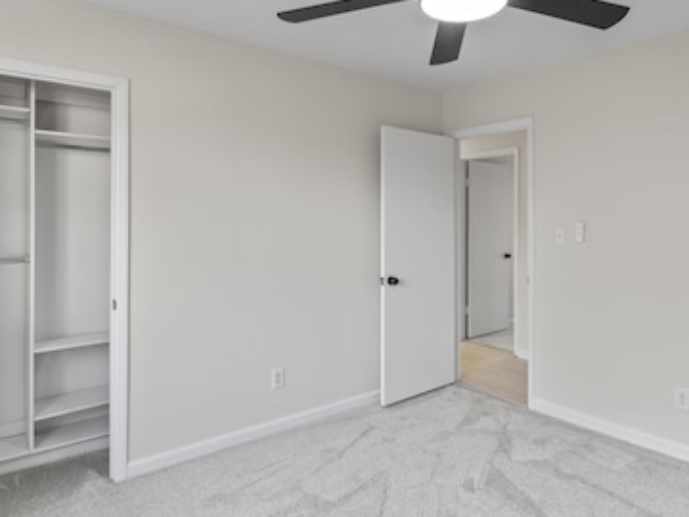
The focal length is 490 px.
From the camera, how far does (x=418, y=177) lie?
143 inches

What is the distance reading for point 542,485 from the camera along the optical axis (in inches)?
95.4

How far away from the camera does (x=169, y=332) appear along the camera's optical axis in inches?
115

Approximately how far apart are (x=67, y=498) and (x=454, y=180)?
10.0ft

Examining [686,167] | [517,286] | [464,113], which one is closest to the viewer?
[686,167]

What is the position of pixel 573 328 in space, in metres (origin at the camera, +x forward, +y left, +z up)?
(3.08, -1.52, -0.46)

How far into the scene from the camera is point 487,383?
156 inches

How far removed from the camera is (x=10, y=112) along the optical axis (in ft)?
9.53

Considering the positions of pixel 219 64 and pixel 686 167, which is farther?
pixel 219 64

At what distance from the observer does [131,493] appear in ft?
8.84

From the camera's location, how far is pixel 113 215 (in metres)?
2.73

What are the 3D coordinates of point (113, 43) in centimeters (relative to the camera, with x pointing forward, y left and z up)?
(265, 115, 112)

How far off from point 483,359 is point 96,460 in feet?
10.2

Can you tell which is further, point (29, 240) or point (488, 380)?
point (488, 380)

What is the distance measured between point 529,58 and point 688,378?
216cm

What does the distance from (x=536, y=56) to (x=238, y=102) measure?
1909mm

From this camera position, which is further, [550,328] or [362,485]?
[550,328]

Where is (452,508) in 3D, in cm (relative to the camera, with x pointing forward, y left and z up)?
(230, -52, -113)

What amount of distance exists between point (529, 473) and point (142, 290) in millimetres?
2245

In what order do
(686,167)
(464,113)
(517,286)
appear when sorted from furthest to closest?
(517,286) → (464,113) → (686,167)

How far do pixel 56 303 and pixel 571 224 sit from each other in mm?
3197

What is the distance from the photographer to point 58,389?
3361 mm

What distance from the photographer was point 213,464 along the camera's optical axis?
115 inches
